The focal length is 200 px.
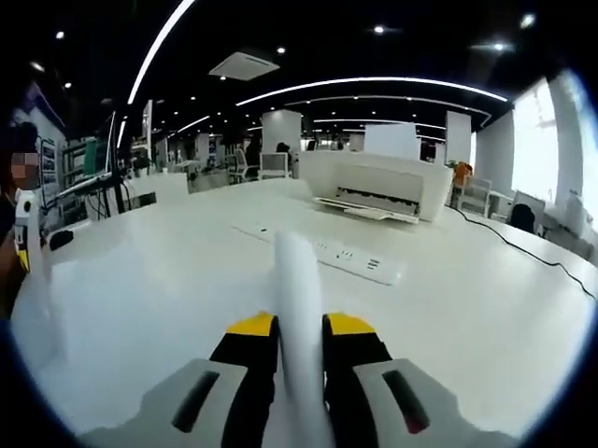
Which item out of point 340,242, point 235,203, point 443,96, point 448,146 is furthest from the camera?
point 448,146

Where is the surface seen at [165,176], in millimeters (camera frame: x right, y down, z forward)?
(-1386, -519, 1658)

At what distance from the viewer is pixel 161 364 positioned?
0.10 m

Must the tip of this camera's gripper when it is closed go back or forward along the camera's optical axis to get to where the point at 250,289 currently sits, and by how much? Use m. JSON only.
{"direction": "forward", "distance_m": 0.076}

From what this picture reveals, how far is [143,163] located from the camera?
229.4 cm

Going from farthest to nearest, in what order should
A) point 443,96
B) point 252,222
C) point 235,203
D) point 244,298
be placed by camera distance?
point 443,96, point 235,203, point 252,222, point 244,298

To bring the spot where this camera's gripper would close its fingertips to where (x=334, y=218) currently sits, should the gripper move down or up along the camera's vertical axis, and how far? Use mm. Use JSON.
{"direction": "up", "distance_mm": 73}

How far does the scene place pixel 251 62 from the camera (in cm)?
225.8

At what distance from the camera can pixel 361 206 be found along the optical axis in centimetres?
44.8

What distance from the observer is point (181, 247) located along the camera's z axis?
285mm

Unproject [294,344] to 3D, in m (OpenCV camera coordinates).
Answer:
(-0.002, 0.058, 0.084)

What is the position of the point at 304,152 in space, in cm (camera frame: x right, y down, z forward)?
(1.3, -21.3, 53.9)

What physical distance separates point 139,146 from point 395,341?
3.75 metres

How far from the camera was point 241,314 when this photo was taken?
6.62 inches

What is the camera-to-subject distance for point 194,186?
455.1 cm

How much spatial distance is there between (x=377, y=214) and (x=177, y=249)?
0.39 m

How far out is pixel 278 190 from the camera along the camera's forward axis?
0.70m

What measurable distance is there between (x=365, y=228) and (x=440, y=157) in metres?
5.95

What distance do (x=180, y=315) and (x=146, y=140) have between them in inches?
142.58

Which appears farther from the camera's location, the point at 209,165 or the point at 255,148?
the point at 209,165

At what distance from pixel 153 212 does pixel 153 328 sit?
1.558 feet

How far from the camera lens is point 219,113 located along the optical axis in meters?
4.59

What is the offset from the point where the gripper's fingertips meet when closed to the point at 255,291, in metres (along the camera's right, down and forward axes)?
(-0.059, 0.015, 0.073)

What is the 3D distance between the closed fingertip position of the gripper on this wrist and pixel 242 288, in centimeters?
10.6

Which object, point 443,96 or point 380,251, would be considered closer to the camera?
point 380,251

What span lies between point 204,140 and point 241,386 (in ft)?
19.51

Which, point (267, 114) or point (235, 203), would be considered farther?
point (267, 114)
